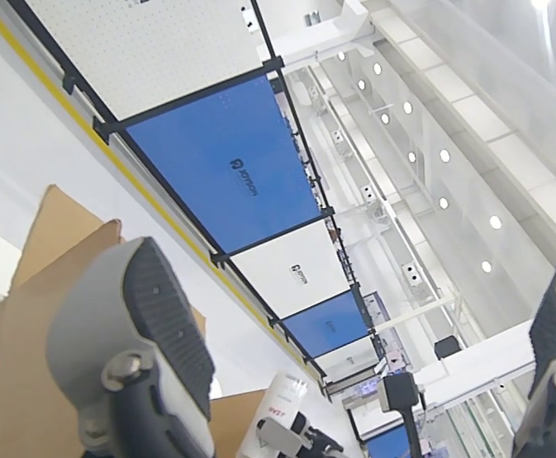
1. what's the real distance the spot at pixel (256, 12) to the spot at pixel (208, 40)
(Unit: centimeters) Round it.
About 31 centimeters.
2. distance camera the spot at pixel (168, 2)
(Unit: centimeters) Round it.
About 215 centimeters.
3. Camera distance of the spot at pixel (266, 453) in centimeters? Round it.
About 38 centimeters.
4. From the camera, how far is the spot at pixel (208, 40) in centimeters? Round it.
About 230 centimeters.
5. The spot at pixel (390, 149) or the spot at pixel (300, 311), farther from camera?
The spot at pixel (390, 149).
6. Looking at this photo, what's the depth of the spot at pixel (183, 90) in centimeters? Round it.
About 249 centimeters.
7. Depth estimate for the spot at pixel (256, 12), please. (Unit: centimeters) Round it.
About 230 centimeters.
